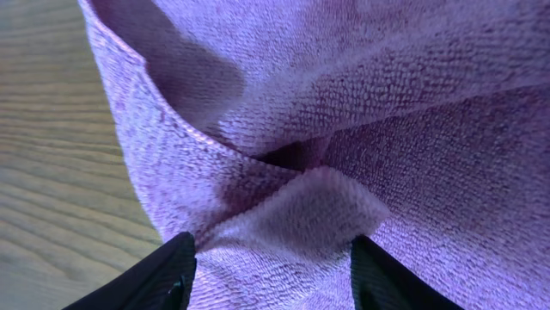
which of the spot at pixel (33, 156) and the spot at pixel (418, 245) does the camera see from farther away the spot at pixel (33, 156)
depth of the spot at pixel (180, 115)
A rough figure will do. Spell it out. five inches
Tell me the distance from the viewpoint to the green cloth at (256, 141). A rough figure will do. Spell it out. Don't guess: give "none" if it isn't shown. none
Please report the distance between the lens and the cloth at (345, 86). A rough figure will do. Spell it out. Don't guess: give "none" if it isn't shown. three inches
